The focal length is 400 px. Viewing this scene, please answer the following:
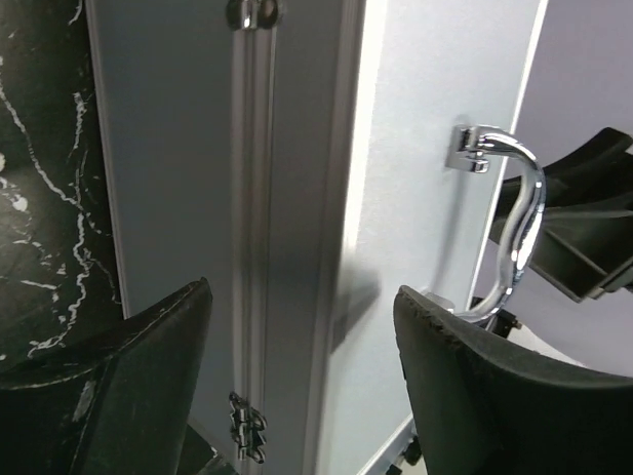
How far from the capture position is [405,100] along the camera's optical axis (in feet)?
0.38

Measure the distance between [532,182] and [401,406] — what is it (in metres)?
0.12

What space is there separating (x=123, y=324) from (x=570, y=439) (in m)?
0.09

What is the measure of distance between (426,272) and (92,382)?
13.4 cm

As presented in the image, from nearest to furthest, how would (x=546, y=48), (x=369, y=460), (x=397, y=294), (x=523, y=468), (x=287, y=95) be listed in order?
1. (x=523, y=468)
2. (x=287, y=95)
3. (x=397, y=294)
4. (x=369, y=460)
5. (x=546, y=48)

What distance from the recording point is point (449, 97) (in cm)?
13.8

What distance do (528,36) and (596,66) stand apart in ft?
1.76

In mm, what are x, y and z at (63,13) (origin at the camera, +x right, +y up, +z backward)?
(-115, 102, -178)

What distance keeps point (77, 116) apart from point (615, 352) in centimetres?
87.9

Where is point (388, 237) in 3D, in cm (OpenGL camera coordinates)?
(2.3, 0.0, -13.1)

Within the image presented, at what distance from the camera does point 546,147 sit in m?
0.67

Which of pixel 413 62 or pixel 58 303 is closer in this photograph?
pixel 413 62

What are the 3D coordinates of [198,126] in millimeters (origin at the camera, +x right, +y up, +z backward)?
(-39, 37, -132)

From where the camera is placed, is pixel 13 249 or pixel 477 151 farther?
pixel 13 249

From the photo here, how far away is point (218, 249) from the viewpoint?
14.2 centimetres

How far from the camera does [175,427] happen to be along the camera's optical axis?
0.11 metres

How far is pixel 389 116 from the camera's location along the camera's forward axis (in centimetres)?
11.0

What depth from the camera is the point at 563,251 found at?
0.835ft

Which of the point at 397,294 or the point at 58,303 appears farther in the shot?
the point at 58,303

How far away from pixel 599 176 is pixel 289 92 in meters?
0.27

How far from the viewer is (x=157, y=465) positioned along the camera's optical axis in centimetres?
9.5

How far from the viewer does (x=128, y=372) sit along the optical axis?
8.0cm

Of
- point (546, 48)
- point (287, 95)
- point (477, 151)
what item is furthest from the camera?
point (546, 48)
